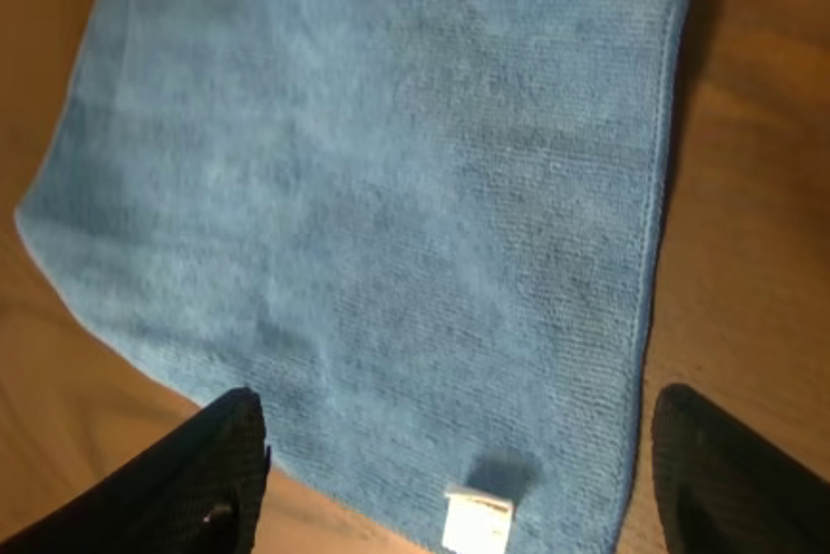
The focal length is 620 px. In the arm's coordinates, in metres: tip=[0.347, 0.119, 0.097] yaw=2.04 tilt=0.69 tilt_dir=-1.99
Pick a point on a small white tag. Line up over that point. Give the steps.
Small white tag: pixel (480, 510)
Where the gripper would land: (613, 349)
Gap right in the picture ≈ -0.046 m
Gap up in the picture ≈ -0.057 m
Picture right, in the arm's axes = (cos(yaw), sin(yaw)) = (cos(2.04), sin(2.04)) = (-0.452, 0.892)
Picture up, in the arm's axes = (-sin(yaw), cos(yaw)) = (-0.892, -0.452)
Move = gap right × picture right + gap up × picture up = -0.046 × (-0.452, 0.892) + (-0.057) × (-0.892, -0.452) = (0.072, -0.015) m
New position = tip + move = (0.347, 0.119) + (0.072, -0.015) = (0.419, 0.104) m
Distance to move = √(0.072² + (-0.015)²) = 0.074 m
Lined up already (within 0.02 m)? 0.074 ≥ 0.02, so no
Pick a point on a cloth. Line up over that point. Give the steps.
Cloth: pixel (338, 213)
Where the gripper would land: (613, 349)
Gap right in the picture ≈ -0.105 m
Gap up in the picture ≈ 0.044 m
Picture right, in the arm's axes = (cos(yaw), sin(yaw)) = (cos(2.04), sin(2.04)) = (-0.452, 0.892)
Picture up, in the arm's axes = (-sin(yaw), cos(yaw)) = (-0.892, -0.452)
Move = gap right × picture right + gap up × picture up = -0.105 × (-0.452, 0.892) + 0.044 × (-0.892, -0.452) = (0.008, -0.114) m
New position = tip + move = (0.347, 0.119) + (0.008, -0.114) = (0.355, 0.005) m
Distance to move = √(0.008² + (-0.114)²) = 0.114 m
Lined up already (within 0.02 m)? 0.114 ≥ 0.02, so no
